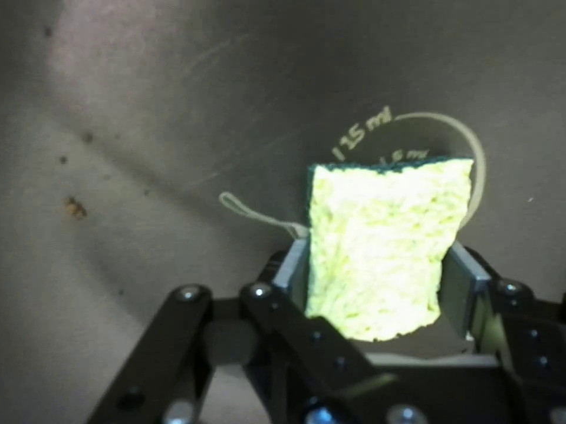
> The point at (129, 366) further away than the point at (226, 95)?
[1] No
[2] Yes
1
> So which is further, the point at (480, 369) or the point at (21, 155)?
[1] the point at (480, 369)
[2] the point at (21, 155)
2
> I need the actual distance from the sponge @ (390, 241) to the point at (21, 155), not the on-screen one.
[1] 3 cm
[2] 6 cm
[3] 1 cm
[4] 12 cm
4
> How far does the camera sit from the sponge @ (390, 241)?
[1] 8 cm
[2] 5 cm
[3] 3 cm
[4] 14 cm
4
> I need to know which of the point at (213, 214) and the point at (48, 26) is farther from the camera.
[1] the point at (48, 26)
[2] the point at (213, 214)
2
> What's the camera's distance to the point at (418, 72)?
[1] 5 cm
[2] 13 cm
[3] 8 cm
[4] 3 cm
2
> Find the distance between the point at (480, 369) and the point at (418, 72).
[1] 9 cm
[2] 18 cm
1
